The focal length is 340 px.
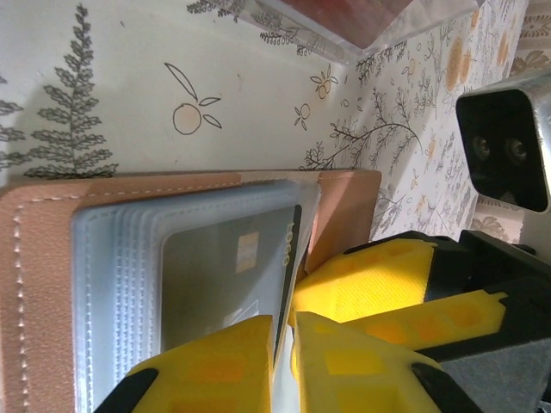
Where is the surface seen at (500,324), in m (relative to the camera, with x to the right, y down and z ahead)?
(0.059, 0.031, 0.088)

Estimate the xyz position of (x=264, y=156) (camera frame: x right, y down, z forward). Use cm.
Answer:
(-0.5, -1.7, 11.2)

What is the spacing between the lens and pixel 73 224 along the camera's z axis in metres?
0.064

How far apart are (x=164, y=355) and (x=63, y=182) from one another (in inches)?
1.56

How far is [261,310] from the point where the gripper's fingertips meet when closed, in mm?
18

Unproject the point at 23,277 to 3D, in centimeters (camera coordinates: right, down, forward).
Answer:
(-4.7, 1.3, 6.1)

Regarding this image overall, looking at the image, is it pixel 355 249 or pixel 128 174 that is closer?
pixel 128 174

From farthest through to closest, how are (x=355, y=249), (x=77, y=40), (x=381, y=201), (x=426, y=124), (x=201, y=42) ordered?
(x=426, y=124)
(x=381, y=201)
(x=355, y=249)
(x=201, y=42)
(x=77, y=40)

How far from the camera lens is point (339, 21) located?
0.105 m

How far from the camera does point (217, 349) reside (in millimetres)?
71

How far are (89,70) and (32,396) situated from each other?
6.6 centimetres

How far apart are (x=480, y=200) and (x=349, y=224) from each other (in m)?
0.560

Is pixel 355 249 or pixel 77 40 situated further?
pixel 355 249

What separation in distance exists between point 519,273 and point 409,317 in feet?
0.159

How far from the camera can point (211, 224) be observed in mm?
83

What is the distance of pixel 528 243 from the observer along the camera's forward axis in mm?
140

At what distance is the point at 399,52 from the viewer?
0.580ft

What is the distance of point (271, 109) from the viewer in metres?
0.109

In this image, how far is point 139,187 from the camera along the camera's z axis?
0.074 metres

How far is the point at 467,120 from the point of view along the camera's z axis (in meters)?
0.128

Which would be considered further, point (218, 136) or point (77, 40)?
point (218, 136)

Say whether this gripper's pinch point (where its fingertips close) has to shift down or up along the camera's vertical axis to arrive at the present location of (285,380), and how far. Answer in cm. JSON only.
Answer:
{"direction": "down", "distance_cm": 4.6}

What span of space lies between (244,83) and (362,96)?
0.254 ft

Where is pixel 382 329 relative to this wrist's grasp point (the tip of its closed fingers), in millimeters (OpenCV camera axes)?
(29, 2, 4)

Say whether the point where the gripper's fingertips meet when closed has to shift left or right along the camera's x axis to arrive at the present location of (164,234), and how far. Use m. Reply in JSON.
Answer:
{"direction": "left", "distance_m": 0.026}

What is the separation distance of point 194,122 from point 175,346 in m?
0.056

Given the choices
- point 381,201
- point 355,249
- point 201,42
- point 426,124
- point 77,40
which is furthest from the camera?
point 426,124
